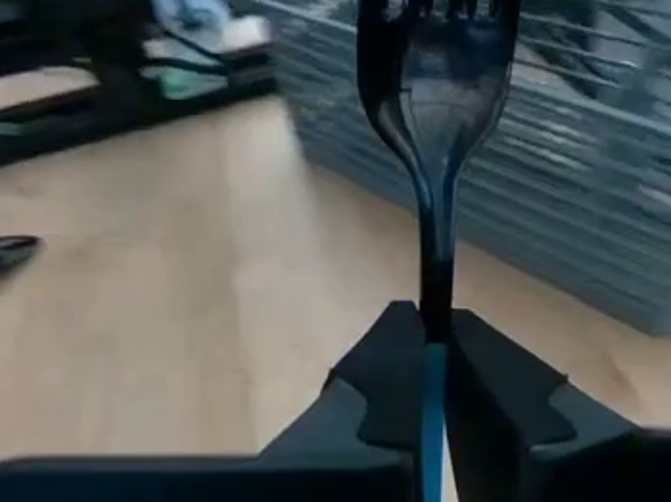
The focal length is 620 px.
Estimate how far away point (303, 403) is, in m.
0.328
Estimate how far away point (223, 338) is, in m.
0.368
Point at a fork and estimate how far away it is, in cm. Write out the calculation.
Location: (432, 58)
Opposite edges: (358, 85), (502, 108)
Apparent size = √((502 − 358)² + (108 − 85)²) = 146 px
Real size ≈ 2.6 cm
Depth = focal length × real size ÷ apparent size = 620 × 2.6 ÷ 146 = 11.0 cm
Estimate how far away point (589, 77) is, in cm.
35.0
